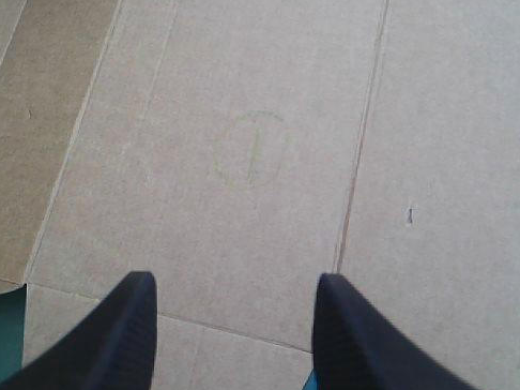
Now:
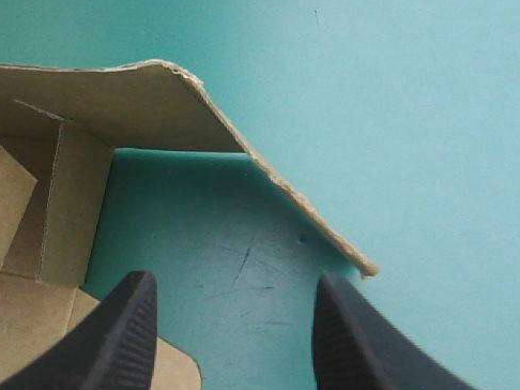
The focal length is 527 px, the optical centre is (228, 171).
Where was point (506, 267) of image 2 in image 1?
out of view
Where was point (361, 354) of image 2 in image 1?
on the gripper
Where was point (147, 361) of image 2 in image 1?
on the gripper
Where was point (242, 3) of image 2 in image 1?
out of view
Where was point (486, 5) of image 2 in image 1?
out of view
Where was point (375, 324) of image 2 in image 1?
on the gripper
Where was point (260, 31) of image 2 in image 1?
out of view
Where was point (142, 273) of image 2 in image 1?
on the gripper
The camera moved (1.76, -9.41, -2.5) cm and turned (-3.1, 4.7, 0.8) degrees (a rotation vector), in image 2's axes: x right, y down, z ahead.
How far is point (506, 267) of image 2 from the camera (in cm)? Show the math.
Match in image 1: out of view, so can't triangulate
Depth by eye ≈ 33.0 cm
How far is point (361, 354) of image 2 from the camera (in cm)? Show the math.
Match in image 1: it moves with the camera, so can't triangulate
Depth by eye ≈ 8.6 cm
